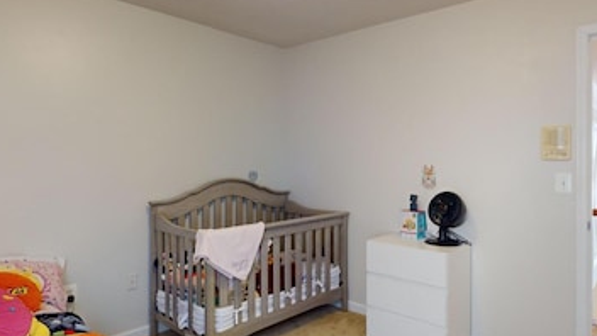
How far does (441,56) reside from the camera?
112 inches

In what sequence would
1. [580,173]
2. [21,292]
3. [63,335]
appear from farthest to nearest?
1. [580,173]
2. [21,292]
3. [63,335]

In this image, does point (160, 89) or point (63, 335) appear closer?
point (63, 335)

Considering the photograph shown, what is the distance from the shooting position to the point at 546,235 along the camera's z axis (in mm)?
2431

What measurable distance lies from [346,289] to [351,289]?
0.05m

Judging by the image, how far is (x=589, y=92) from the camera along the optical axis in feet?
7.50

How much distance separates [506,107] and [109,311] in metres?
2.91

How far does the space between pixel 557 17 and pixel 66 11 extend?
2.96 meters

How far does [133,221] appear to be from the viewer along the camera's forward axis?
2.90 metres

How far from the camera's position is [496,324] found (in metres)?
2.64

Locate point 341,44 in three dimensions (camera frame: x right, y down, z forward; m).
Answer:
(0.37, -1.04, 3.45)

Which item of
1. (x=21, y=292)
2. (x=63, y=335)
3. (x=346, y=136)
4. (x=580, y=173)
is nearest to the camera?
(x=63, y=335)

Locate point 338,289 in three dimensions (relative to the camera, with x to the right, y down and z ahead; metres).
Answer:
(0.33, 0.97, 3.34)

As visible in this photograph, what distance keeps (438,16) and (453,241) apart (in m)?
1.56

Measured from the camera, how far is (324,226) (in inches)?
127

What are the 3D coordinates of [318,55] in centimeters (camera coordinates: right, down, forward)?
(18, -101, 363)

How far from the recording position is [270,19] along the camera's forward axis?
3.07m

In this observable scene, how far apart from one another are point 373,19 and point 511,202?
5.32 feet

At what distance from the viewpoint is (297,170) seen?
385 cm

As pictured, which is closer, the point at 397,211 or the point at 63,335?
the point at 63,335

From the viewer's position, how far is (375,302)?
2.81 meters

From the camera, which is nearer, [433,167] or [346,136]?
[433,167]

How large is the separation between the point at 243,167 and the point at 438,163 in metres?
1.63
